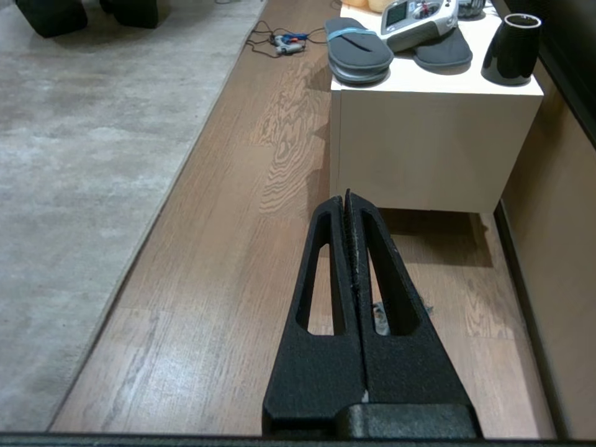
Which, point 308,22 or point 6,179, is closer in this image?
point 6,179

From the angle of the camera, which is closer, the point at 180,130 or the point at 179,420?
the point at 179,420

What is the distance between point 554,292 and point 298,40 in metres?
1.539

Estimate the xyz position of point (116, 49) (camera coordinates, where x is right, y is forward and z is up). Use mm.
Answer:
(-825, 1837, 791)

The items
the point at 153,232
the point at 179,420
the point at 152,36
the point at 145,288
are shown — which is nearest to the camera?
the point at 179,420

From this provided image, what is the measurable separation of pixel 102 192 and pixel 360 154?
2.549ft

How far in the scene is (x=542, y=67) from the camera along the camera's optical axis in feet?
2.689

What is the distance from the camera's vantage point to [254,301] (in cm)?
90.6

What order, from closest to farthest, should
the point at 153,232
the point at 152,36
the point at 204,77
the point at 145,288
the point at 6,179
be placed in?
1. the point at 145,288
2. the point at 153,232
3. the point at 6,179
4. the point at 204,77
5. the point at 152,36

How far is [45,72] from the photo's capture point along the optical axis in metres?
1.694

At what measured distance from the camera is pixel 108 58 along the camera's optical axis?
5.805ft

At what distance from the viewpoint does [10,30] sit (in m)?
2.019

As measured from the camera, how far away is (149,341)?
2.796 ft

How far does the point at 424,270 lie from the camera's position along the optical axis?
3.099 feet

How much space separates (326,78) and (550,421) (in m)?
1.346

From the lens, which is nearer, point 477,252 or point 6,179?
point 477,252

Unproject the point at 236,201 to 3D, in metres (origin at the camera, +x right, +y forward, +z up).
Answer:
(-0.173, 1.132, 0.063)

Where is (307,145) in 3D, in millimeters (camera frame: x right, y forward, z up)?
(27, 1301, 253)

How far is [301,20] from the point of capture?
2010 millimetres

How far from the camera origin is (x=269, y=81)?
159.7 cm

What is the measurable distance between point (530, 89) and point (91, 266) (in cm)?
102.9

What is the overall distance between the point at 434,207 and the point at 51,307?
0.901m

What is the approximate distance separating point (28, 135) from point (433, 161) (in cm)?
133.5
